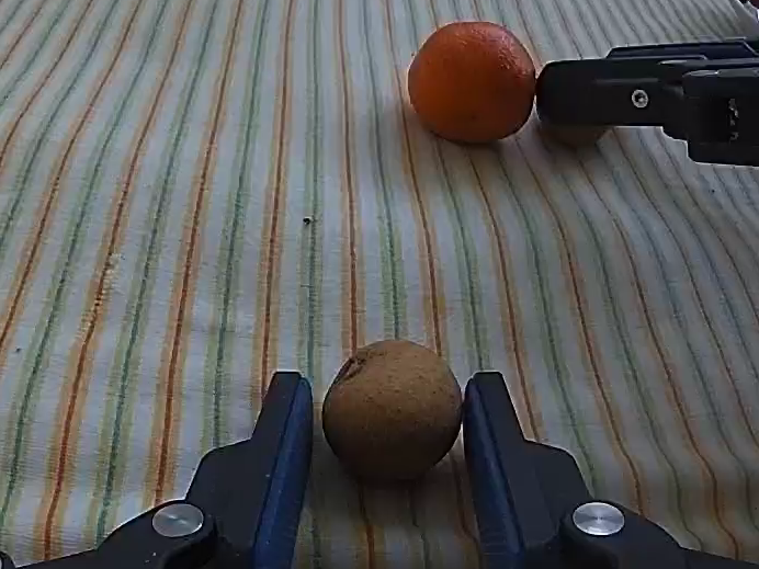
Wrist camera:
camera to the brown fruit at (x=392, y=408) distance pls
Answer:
Approximately 11 cm
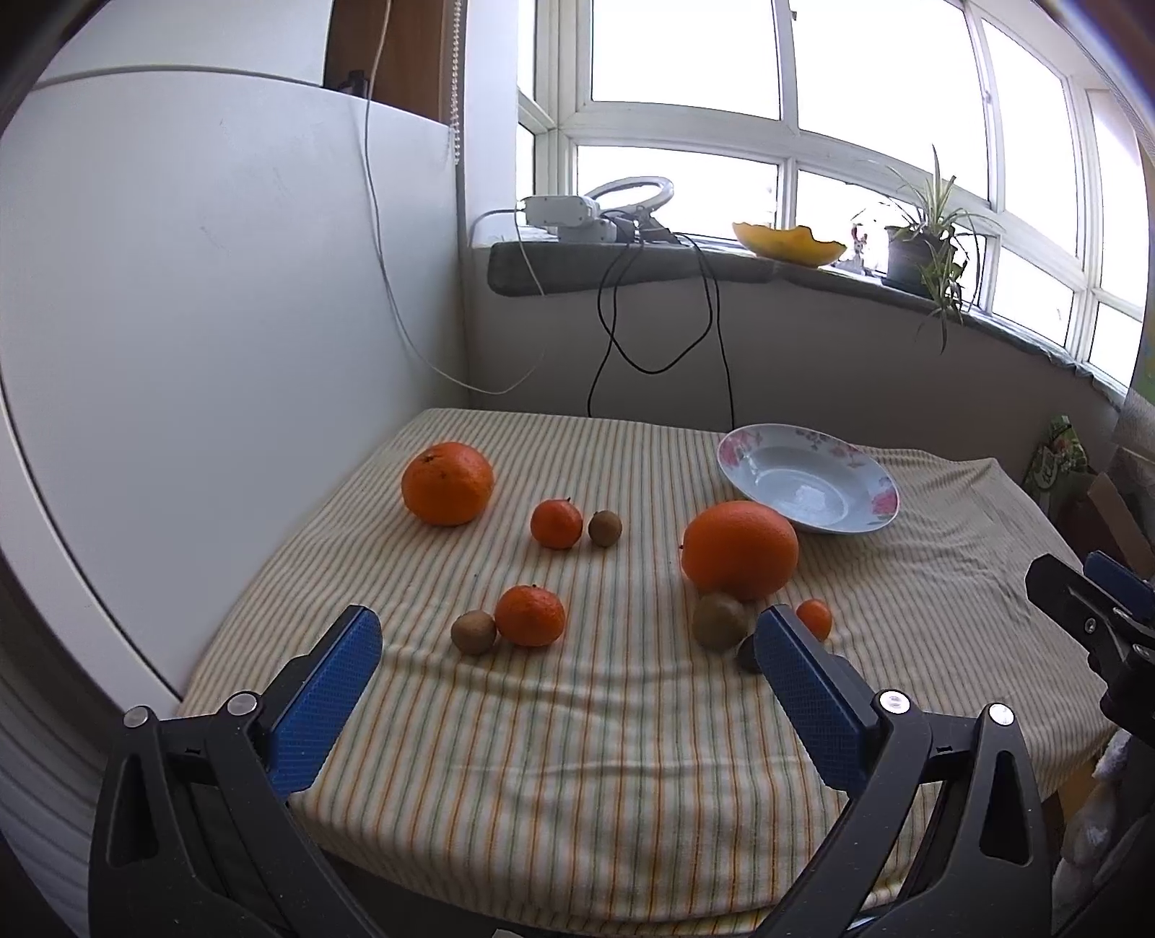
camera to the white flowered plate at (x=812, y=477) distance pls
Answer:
Approximately 39 cm
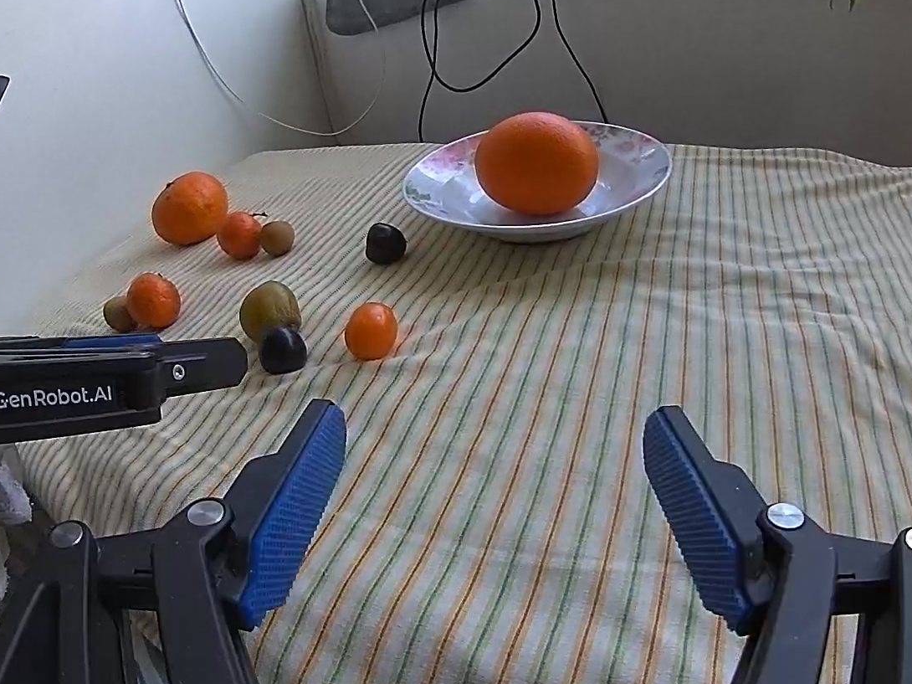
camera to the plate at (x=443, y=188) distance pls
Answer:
Approximately 36 cm
